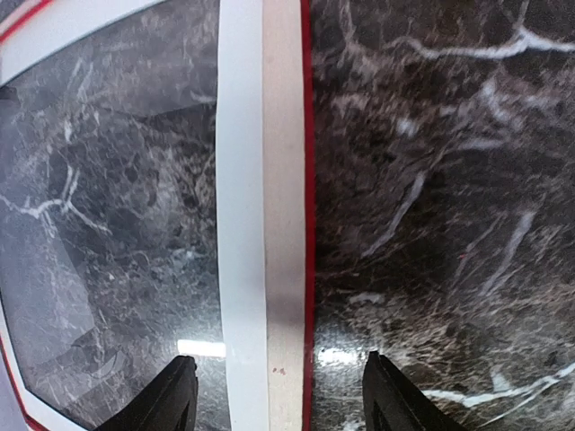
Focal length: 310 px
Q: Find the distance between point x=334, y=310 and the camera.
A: 12.7 centimeters
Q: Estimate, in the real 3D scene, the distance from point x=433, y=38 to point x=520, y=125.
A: 5.3 centimeters
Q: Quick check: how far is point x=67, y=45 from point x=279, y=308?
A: 22.7 centimeters
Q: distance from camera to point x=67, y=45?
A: 16.3 centimeters
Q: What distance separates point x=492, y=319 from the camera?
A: 10.8 centimeters
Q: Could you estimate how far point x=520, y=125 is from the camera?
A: 9.9 centimeters
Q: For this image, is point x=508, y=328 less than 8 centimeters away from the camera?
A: No
